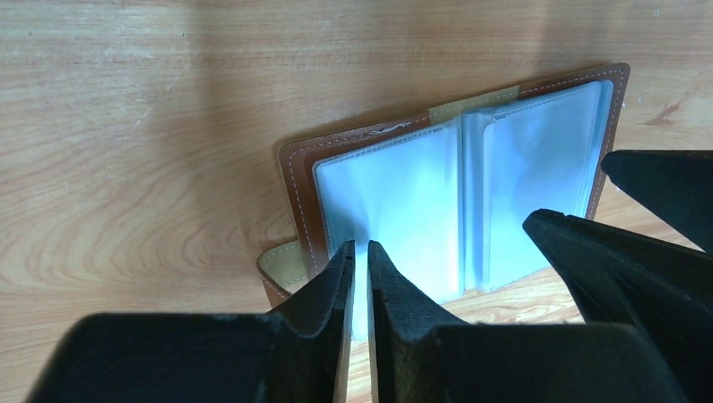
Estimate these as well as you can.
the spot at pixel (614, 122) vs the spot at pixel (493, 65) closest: spot at pixel (493, 65)
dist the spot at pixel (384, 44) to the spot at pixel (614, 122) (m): 0.126
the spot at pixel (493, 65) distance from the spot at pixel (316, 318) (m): 0.120
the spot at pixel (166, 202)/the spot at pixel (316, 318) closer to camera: spot at pixel (316, 318)
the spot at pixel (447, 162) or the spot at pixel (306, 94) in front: spot at pixel (306, 94)
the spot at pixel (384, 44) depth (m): 0.124
